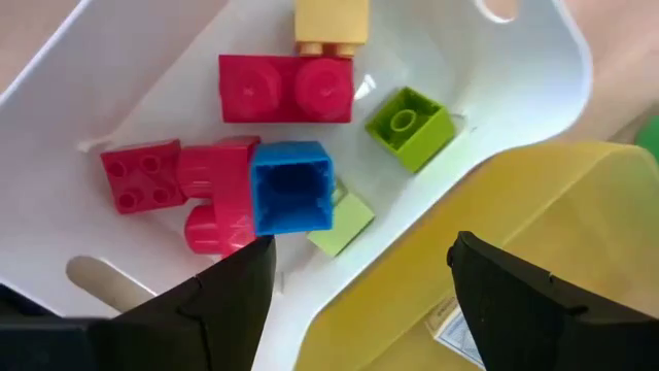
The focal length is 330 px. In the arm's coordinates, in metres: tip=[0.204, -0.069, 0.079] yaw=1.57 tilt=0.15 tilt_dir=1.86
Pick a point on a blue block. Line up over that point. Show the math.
Blue block: pixel (293, 188)
Going straight down, the gripper lands at: (334, 187)
Gap right in the image ≈ -0.021 m
Gap up in the image ≈ 0.004 m
Image right, in the arm's axes = (cos(yaw), sin(yaw)) = (cos(1.57), sin(1.57)) = (0.001, 1.000)
Image up, in the arm's axes = (-sin(yaw), cos(yaw)) = (-1.000, 0.001)
Move = gap right · image right + gap up · image up = -0.021 · (0.001, 1.000) + 0.004 · (-1.000, 0.001) = (-0.004, -0.021) m
New position = tip + move = (0.204, -0.069) + (-0.004, -0.021) = (0.200, -0.090) m
Length of the move = √((-0.004)² + (-0.021)²) = 0.021 m
Lined up already (within 0.02 m)? 0.021 ≥ 0.02, so no
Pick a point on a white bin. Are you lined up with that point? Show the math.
White bin: pixel (536, 71)
Going straight down, the gripper lands at: (334, 187)
Gap right in the image ≈ 0.078 m
Gap up in the image ≈ 0.055 m
Image right, in the arm's axes = (cos(yaw), sin(yaw)) = (cos(1.57), sin(1.57)) = (0.001, 1.000)
Image up, in the arm's axes = (-sin(yaw), cos(yaw)) = (-1.000, 0.001)
Move = gap right · image right + gap up · image up = 0.078 · (0.001, 1.000) + 0.055 · (-1.000, 0.001) = (-0.055, 0.078) m
New position = tip + move = (0.204, -0.069) + (-0.055, 0.078) = (0.149, 0.009) m
Length of the move = √((-0.055)² + 0.078²) = 0.095 m
Lined up (within 0.02 m)? 0.095 ≥ 0.02, so no
